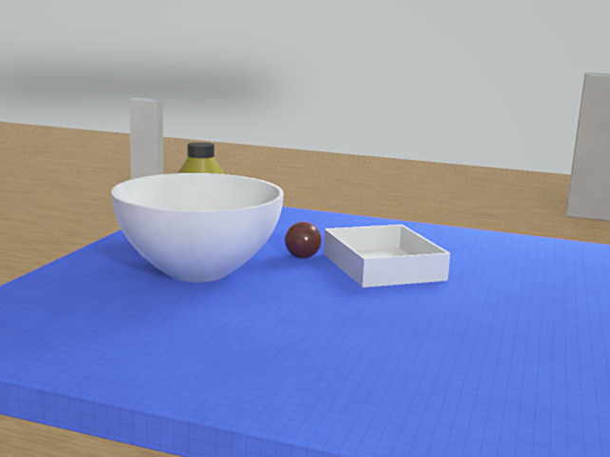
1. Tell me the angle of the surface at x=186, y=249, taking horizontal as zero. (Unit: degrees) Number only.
61
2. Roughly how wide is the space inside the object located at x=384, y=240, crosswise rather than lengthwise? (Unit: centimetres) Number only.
8.9
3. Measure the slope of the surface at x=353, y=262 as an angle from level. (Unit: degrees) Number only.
90
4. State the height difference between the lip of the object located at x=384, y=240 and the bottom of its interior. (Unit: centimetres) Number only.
2.7
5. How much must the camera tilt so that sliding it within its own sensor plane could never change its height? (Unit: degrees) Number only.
74
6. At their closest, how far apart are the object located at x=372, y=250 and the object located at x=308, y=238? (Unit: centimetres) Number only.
0.7
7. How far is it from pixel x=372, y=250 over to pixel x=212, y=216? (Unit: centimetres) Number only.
24.4
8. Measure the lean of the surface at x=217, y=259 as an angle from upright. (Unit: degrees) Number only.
37
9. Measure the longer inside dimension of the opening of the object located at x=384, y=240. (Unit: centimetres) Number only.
10.5
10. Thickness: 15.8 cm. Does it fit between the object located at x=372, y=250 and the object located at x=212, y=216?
No
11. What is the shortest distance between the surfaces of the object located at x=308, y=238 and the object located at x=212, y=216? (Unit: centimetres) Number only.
3.4
